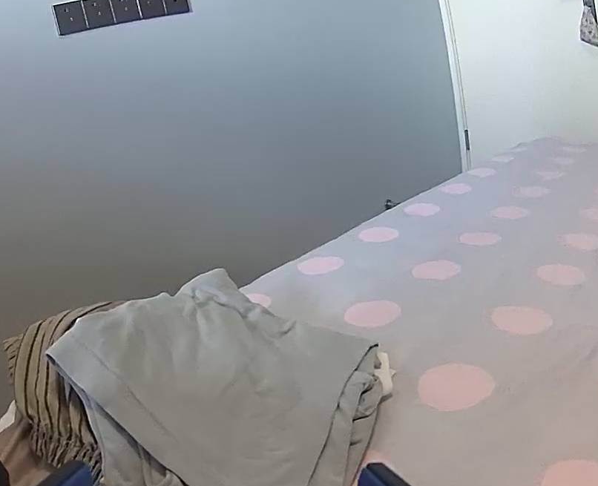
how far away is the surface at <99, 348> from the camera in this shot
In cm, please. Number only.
39
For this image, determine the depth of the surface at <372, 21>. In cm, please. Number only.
221
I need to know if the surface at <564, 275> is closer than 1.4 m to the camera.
yes
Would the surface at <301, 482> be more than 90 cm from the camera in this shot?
no
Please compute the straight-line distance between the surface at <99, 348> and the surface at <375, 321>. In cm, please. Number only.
37
